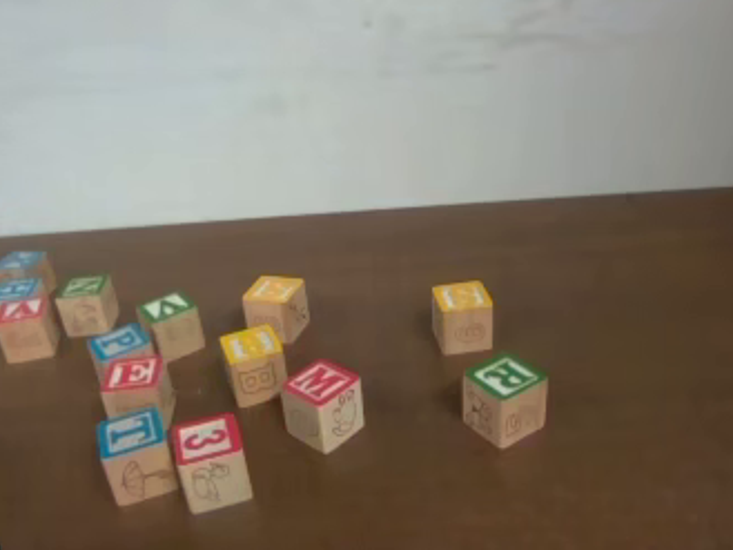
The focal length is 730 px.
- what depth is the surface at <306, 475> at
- 349 mm
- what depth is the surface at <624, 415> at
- 373 mm
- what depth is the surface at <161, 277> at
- 549 mm
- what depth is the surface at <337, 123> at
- 593 mm
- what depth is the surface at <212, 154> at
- 607 mm
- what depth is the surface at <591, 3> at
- 547 mm
